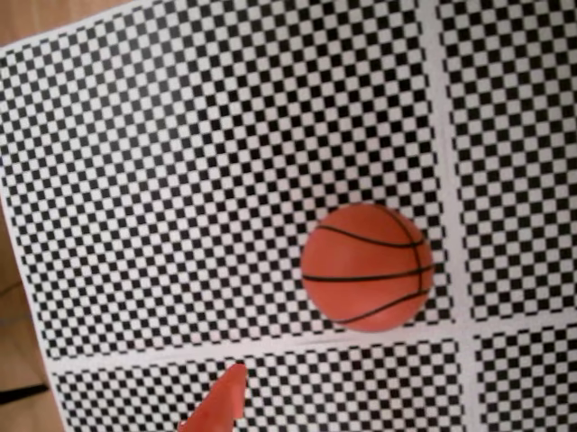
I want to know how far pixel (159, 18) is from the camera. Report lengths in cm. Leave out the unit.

18.4

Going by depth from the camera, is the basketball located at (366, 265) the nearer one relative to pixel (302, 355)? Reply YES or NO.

YES.

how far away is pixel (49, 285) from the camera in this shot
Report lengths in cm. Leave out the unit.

22.4

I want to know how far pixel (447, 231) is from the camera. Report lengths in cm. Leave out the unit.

18.2

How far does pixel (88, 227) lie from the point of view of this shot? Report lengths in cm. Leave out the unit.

21.3

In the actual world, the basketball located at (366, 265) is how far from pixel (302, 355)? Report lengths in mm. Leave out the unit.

109

